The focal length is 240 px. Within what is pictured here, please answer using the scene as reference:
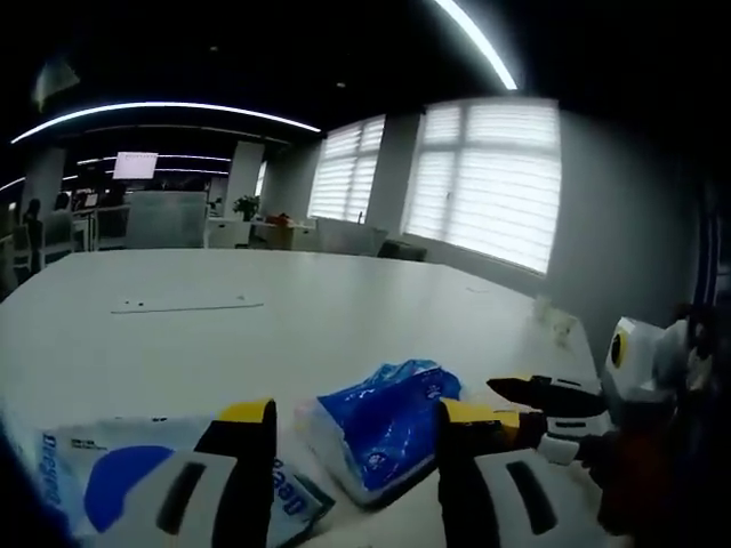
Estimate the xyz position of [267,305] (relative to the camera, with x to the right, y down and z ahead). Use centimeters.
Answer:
(-12.9, 2.4, 31.0)

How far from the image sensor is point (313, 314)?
0.32 m

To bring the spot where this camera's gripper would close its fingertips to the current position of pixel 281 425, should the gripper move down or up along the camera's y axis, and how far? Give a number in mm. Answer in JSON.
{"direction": "down", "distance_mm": 47}

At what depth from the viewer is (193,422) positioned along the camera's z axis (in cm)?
11.5

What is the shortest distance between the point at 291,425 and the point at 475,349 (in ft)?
0.87

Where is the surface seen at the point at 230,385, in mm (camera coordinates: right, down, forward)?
(-109, 80, 166)

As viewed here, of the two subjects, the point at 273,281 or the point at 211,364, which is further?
the point at 273,281

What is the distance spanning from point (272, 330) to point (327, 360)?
0.246 feet

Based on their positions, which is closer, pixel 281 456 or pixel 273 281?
pixel 281 456

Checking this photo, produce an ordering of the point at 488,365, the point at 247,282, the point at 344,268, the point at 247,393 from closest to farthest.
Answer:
the point at 247,393, the point at 488,365, the point at 247,282, the point at 344,268

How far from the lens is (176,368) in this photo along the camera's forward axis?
0.16m

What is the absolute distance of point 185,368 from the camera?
0.16 metres

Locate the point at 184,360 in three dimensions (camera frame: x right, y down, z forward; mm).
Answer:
(-165, 67, 171)

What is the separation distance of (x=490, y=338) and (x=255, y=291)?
14.93 inches

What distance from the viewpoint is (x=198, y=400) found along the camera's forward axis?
137mm

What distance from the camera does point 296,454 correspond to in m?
0.12

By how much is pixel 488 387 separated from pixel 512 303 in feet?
1.50

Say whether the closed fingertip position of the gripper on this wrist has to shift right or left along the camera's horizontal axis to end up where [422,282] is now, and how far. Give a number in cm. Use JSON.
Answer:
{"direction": "right", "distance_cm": 14.7}

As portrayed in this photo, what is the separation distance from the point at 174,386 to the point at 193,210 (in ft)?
3.71

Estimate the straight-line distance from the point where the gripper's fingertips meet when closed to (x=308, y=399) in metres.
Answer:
0.08

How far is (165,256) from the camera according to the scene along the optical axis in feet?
1.28

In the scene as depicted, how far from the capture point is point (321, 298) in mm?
371

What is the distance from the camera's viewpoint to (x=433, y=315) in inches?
15.62

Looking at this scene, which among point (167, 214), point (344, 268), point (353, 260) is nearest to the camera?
point (344, 268)

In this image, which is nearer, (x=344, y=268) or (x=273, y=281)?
(x=273, y=281)

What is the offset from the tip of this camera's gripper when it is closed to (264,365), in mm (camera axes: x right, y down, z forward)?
(-88, 21, 77)

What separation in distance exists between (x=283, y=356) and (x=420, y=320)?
22.3 centimetres
